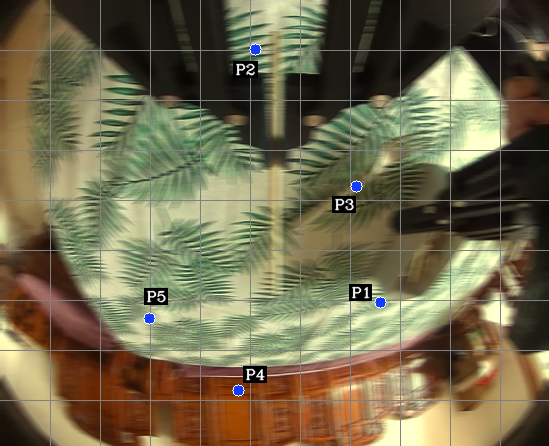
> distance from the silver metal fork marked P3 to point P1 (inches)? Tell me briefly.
About 11.7 inches apart.
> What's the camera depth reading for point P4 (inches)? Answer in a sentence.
I'd say 35.3 inches.
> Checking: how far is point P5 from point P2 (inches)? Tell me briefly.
approx 17.4 inches
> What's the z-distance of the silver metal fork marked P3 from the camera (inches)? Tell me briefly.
Roughly 8.5 inches from the viewpoint.
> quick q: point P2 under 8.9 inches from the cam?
Yes
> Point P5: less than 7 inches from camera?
No
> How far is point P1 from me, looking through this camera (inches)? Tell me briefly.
About 15.1 inches.
